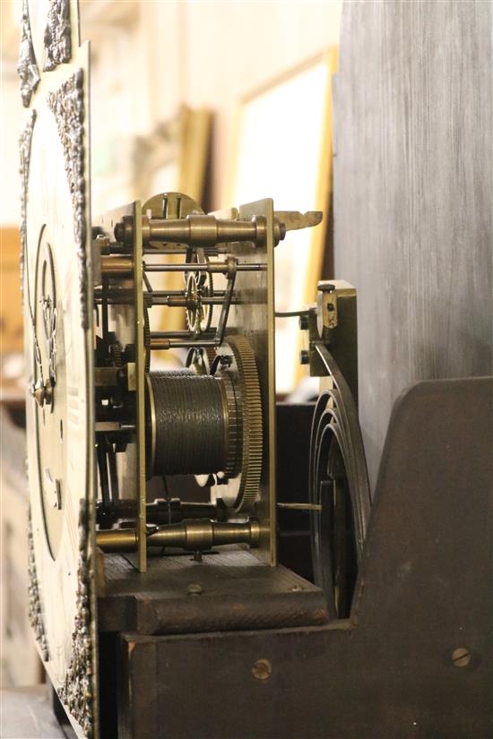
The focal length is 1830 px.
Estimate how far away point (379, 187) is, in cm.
102.8
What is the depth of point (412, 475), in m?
0.761
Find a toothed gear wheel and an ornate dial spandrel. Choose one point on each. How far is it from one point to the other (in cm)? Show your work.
Toothed gear wheel: pixel (250, 428), depth ≈ 83.4 cm
Ornate dial spandrel: pixel (74, 164), depth ≈ 76.9 cm
Gap in the image plane ≈ 13.6 cm
Depth gap = 83.4 - 76.9 = 6.5 cm
Straight-line distance = sqrt(gap in the image plane^2 + depth gap^2) = sqrt(13.6^2 + 6.5^2) = 15.1 cm
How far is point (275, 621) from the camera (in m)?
0.764
